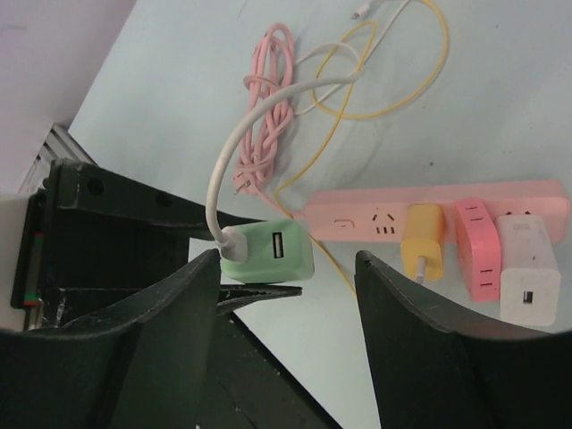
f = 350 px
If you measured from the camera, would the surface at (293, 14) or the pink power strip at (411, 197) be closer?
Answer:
the pink power strip at (411, 197)
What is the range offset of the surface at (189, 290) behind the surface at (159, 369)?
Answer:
~0.023 metres
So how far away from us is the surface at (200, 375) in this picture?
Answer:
~0.115 metres
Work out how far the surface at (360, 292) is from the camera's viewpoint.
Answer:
~0.132 metres
